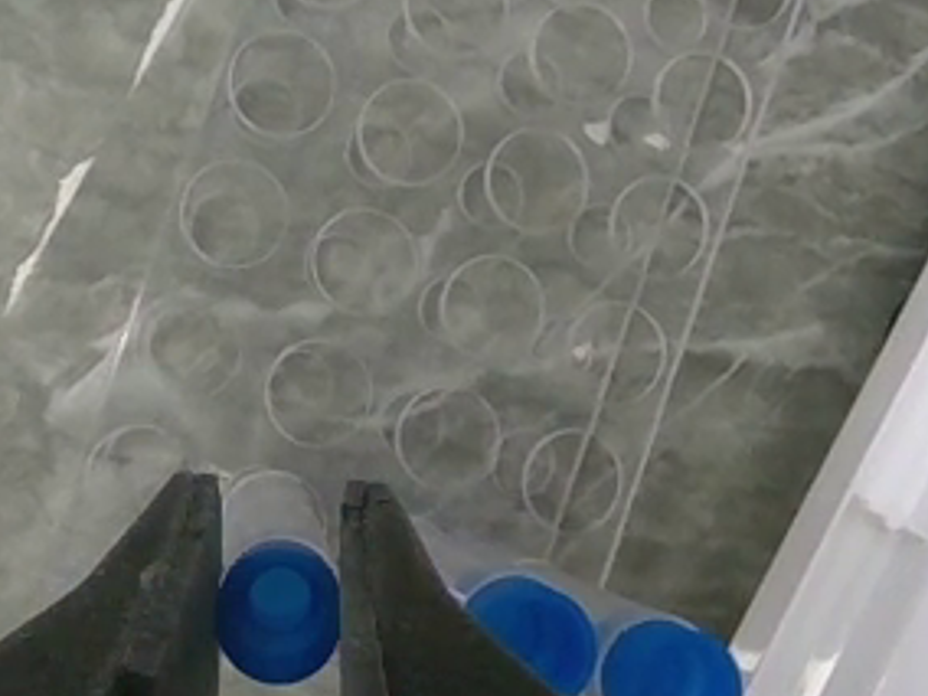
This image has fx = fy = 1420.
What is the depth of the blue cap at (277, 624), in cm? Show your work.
Actual size ≈ 1.4 cm
Edges: (277, 540), (277, 684)
Size in pixels = 684 − 540 = 144 px
Depth = focal length × actual size / size in pixels = 1420 × 1.4 / 144 = 13.8 cm
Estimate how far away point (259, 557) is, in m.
0.14
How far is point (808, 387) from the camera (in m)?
0.24
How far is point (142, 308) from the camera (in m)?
0.22
